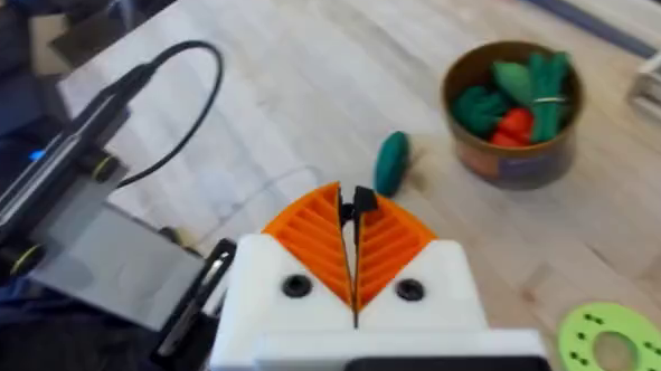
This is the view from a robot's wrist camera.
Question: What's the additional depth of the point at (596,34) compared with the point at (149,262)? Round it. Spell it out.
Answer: Nine inches.

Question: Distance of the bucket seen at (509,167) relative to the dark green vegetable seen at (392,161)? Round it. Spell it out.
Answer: Five inches.

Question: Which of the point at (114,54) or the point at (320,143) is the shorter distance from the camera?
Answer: The point at (320,143).

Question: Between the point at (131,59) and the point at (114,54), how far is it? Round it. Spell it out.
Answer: Two inches.

